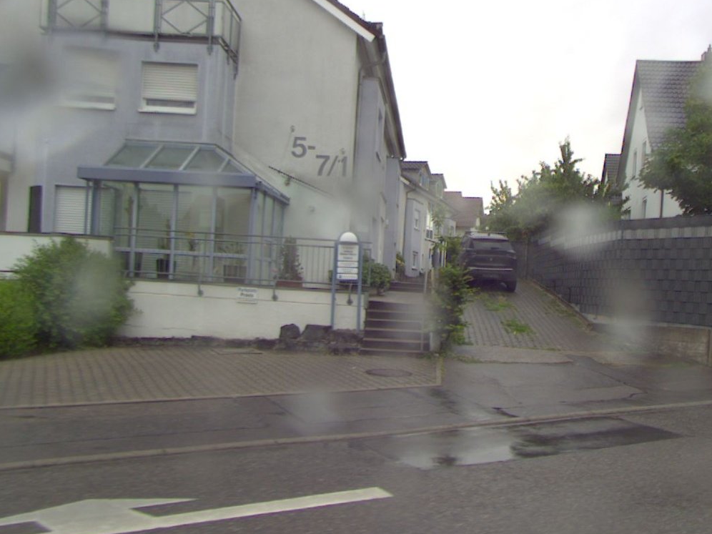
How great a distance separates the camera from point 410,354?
12.4 metres

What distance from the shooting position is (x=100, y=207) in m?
17.0

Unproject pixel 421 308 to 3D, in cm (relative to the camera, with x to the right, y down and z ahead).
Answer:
(118, 71, 1250)

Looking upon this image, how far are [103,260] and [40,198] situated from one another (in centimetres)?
405

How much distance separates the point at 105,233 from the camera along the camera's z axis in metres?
14.6

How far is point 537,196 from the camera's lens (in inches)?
967

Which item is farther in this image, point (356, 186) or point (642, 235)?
point (356, 186)

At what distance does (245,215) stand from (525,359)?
658 centimetres

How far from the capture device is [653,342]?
44.4ft

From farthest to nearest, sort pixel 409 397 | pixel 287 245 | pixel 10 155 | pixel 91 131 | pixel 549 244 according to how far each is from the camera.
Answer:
pixel 549 244 → pixel 10 155 → pixel 91 131 → pixel 287 245 → pixel 409 397

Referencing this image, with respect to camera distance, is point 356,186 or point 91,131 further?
point 356,186

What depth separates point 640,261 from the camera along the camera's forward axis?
14106mm

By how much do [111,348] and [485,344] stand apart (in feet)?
21.9

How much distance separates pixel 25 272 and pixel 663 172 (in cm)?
1264

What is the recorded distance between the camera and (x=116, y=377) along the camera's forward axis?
957 cm

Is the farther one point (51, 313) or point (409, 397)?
point (51, 313)

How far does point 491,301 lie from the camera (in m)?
18.3

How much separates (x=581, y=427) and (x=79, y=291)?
9704mm

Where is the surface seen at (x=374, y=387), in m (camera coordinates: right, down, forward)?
(0.27, 1.55, 9.40)

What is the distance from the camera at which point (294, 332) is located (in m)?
13.8

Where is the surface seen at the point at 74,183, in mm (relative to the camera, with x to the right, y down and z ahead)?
(-6540, -1873, 17131)

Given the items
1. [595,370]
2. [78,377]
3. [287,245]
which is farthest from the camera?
[287,245]

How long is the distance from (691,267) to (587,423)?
6680 millimetres
